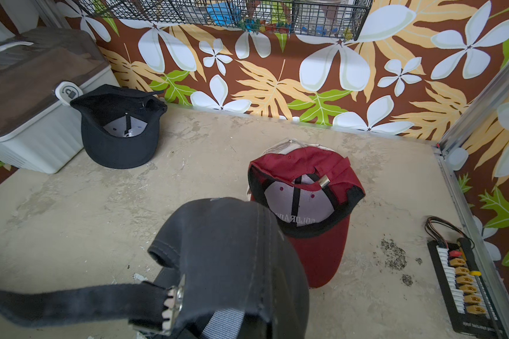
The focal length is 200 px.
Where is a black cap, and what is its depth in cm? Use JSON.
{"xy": [122, 112], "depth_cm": 60.6}
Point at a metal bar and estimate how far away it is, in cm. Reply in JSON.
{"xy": [472, 113], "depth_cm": 51.4}
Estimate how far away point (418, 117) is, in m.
0.572
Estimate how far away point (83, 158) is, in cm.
54.6
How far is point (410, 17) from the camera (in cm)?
41.8
